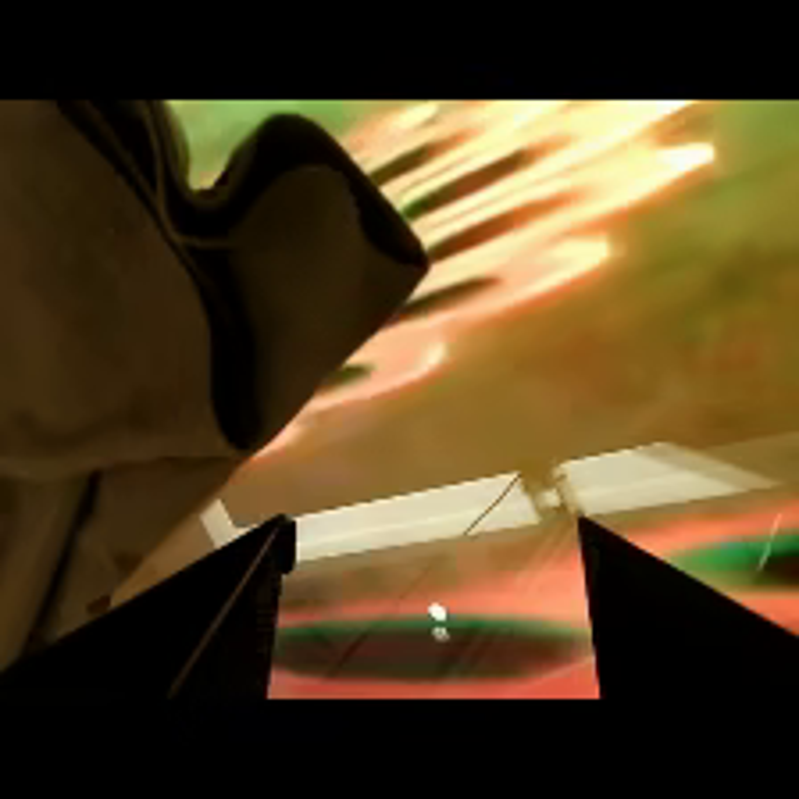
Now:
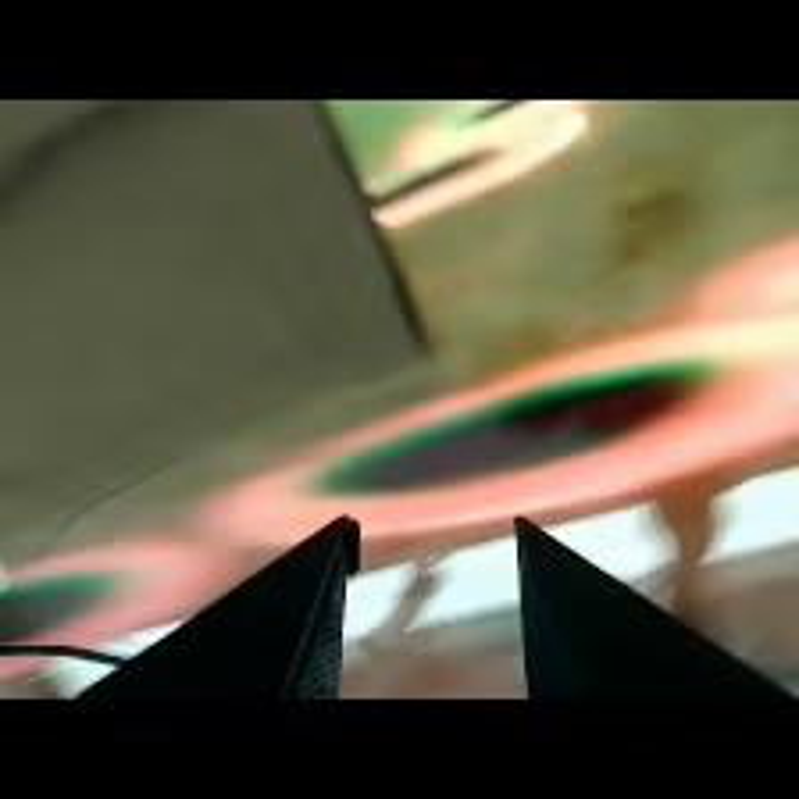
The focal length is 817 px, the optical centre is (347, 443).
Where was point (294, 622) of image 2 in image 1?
on the gripper
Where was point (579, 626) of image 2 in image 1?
on the gripper
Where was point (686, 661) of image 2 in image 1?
on the gripper
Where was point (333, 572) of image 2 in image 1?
on the gripper
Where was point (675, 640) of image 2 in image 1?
on the gripper
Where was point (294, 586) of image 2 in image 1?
on the gripper
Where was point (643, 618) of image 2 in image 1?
on the gripper
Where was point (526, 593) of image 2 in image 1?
on the gripper
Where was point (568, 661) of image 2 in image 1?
on the gripper
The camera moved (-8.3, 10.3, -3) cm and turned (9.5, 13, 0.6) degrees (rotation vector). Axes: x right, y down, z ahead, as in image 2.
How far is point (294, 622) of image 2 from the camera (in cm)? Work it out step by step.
Same point in image 1: it moves with the camera, so can't triangulate
Estimated depth ≈ 12.2 cm
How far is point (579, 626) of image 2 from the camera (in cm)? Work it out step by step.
Same point in image 1: it moves with the camera, so can't triangulate
Estimated depth ≈ 12.2 cm
